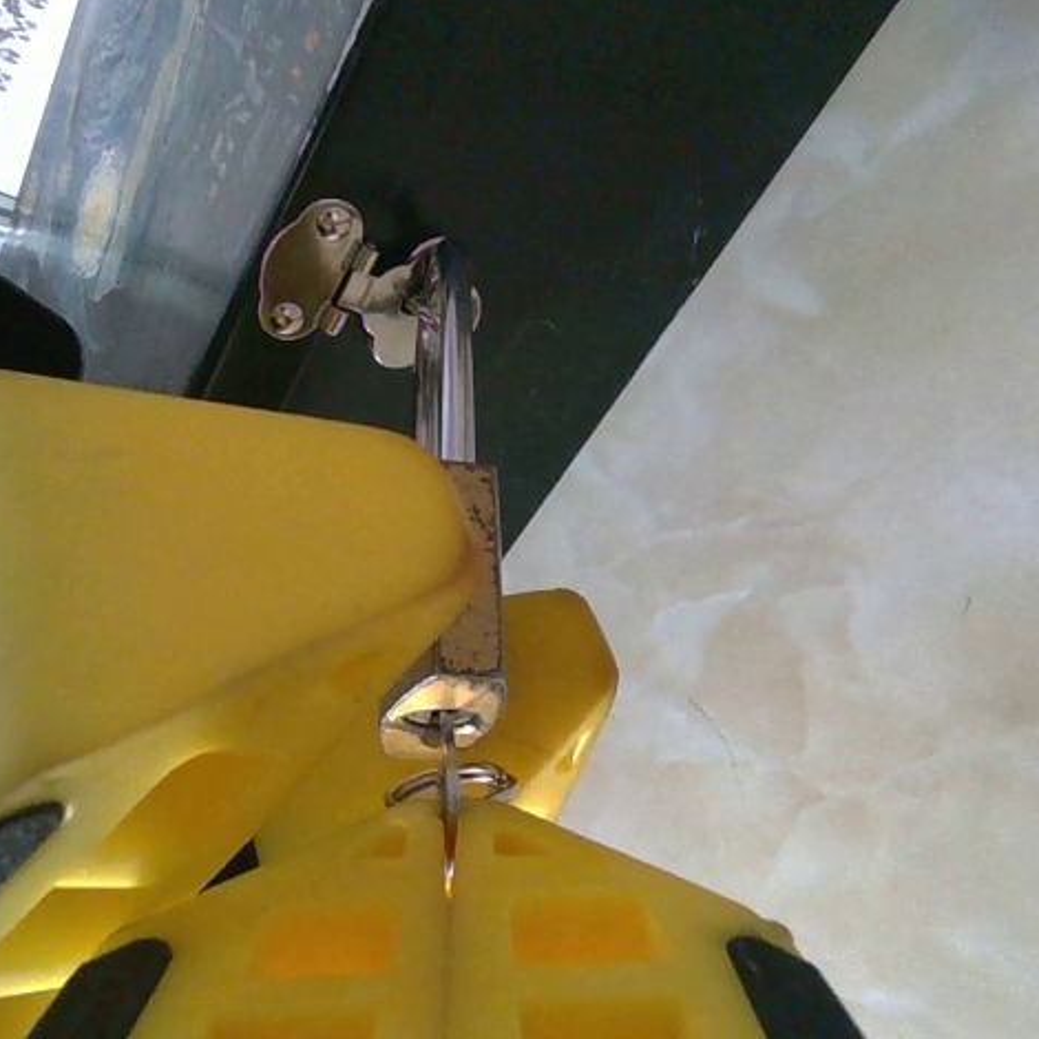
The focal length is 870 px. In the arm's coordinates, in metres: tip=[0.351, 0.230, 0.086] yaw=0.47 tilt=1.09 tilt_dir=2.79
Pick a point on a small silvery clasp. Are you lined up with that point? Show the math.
Small silvery clasp: pixel (317, 266)
Where the gripper would land if lowered straight down: (809, 799)
Offset right in the image ≈ -0.016 m
Offset up in the image ≈ 0.073 m
Image right, in the arm's axes = (cos(yaw), sin(yaw)) = (cos(0.47), sin(0.47)) = (0.892, 0.453)
Image up, in the arm's axes = (-sin(yaw), cos(yaw)) = (-0.453, 0.892)
Move = offset right · image right + offset up · image up = -0.016 · (0.892, 0.453) + 0.073 · (-0.453, 0.892) = (-0.047, 0.058) m
New position = tip + move = (0.351, 0.230) + (-0.047, 0.058) = (0.304, 0.288) m
Distance to move = √((-0.047)² + 0.058²) = 0.075 m
Lined up (within 0.02 m)? 0.075 ≥ 0.02, so no
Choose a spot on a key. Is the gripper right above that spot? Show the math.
Key: pixel (443, 708)
Where the gripper would land if lowered straight down: (809, 799)
Offset right in the image ≈ 0.007 m, ignoring height (the point only appears left of the landing spot because of the viewpoint)
Offset up in the image ≈ 0.013 m
Image right, in the arm's axes = (cos(yaw), sin(yaw)) = (cos(0.47), sin(0.47)) = (0.892, 0.453)
Image up, in the arm's axes = (-sin(yaw), cos(yaw)) = (-0.453, 0.892)
Move = offset right · image right + offset up · image up = 0.007 · (0.892, 0.453) + 0.013 · (-0.453, 0.892) = (0.000, 0.015) m
New position = tip + move = (0.351, 0.230) + (0.000, 0.015) = (0.351, 0.245) m
Distance to move = √(0.000² + 0.015²) = 0.015 m
Lined up (within 0.02 m)? 0.015 < 0.02, so yes
